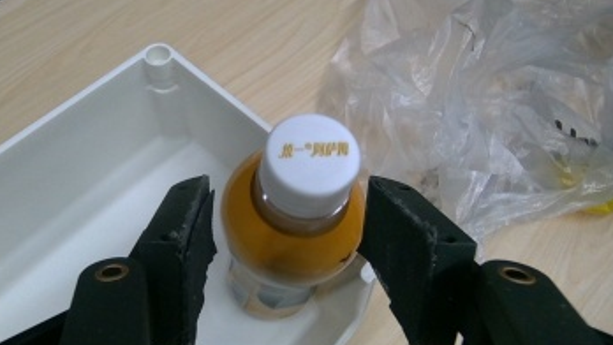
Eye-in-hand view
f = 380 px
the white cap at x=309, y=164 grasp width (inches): 1.1
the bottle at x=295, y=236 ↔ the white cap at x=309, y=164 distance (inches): 1.2
